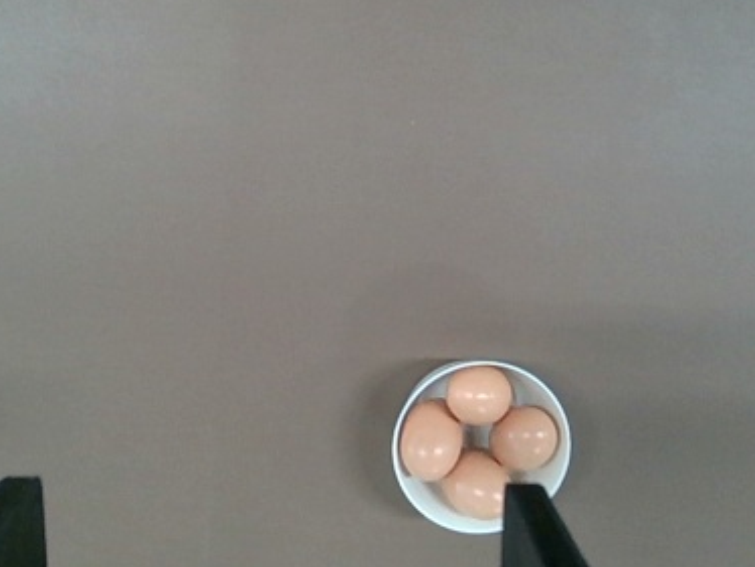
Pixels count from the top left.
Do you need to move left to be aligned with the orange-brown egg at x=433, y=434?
No
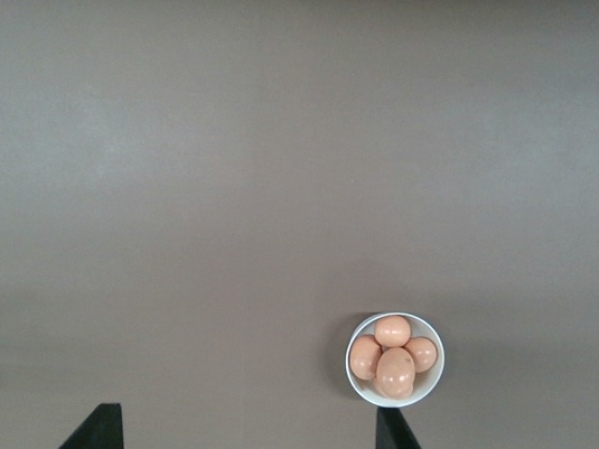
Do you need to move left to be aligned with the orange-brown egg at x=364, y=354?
No
